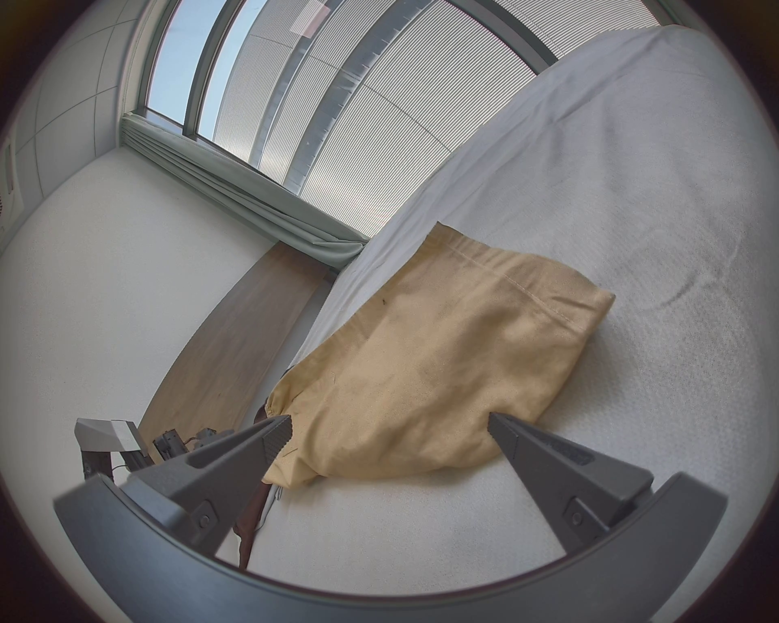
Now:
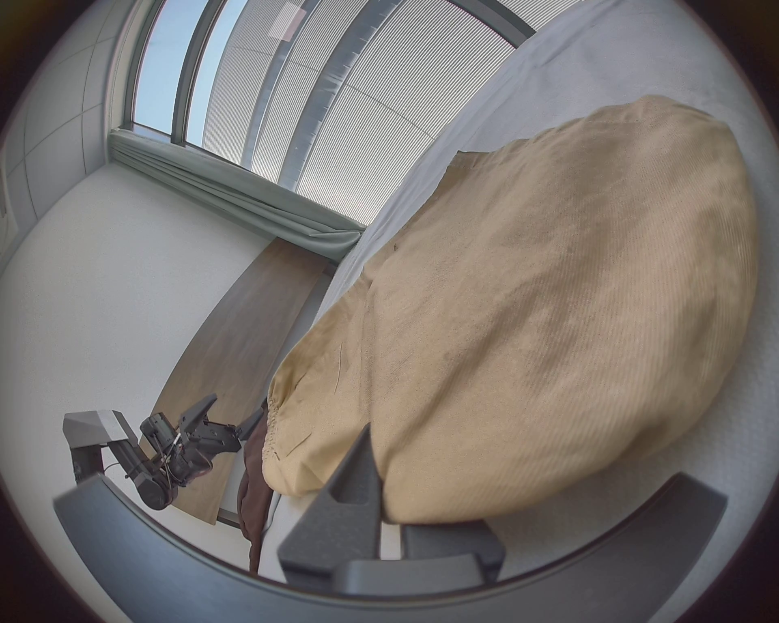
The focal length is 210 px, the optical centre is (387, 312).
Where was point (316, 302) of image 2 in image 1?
[314, 309]
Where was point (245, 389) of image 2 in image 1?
[240, 391]
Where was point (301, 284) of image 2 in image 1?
[301, 290]
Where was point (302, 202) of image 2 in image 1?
[308, 209]
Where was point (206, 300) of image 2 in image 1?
[207, 299]
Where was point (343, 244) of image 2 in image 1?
[344, 255]
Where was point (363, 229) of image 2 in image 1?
[365, 242]
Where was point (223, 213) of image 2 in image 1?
[229, 211]
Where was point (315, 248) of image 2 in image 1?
[317, 255]
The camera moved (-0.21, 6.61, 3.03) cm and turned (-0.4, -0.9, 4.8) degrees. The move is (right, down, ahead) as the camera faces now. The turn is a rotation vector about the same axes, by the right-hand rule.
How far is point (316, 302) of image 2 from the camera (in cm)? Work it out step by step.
Same point in image 1: (314, 309)
Lens distortion: small
Without the rotation = (314, 309) rotated by (0.4, 0.9, -4.8) degrees = (318, 314)
Parallax in y = 314 - 302 = 12 px
Pixels from centre = 314 - 312 = 2 px
Depth = (focal length × move down - pixels from centre × move ahead) / parallax = (210 × 6.61 - 2 × 3.03) / 12 = (1388.1 - 6.06) / 12 = 1382.04 / 12 = 115.2 cm
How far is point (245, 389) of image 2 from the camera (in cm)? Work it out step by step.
Same point in image 1: (240, 391)
Lens distortion: too large to triangulate
Depth by eye ≈ 74.7 cm
